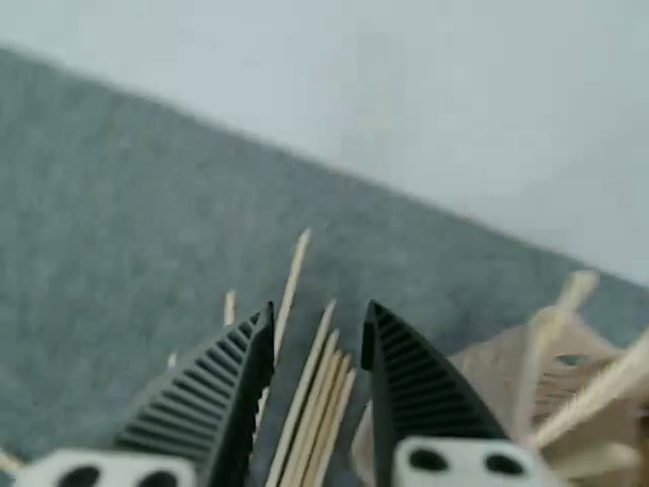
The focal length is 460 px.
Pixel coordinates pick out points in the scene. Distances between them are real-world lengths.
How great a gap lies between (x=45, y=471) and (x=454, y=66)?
14.11 inches

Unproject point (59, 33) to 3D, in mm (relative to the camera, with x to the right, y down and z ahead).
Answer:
(-215, -173, 375)

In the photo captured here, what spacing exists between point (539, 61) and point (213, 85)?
259mm

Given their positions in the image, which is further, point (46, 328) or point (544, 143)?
point (544, 143)

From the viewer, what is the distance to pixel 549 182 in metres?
0.429

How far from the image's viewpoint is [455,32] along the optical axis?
0.328 metres

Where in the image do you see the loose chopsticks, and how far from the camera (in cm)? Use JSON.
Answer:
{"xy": [315, 406], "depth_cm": 29.7}

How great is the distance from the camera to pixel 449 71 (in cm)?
35.4

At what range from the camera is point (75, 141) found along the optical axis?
1.118 feet

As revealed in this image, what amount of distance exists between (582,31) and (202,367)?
33.9cm

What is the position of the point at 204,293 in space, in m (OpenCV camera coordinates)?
(-0.080, 0.033, 0.312)

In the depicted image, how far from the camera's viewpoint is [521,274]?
0.415m

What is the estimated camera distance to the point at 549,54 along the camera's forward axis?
328 mm

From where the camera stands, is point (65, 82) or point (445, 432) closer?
point (445, 432)

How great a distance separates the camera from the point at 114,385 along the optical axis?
0.267m

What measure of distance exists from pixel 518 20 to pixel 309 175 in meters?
0.189

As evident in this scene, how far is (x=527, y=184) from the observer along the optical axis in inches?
17.14
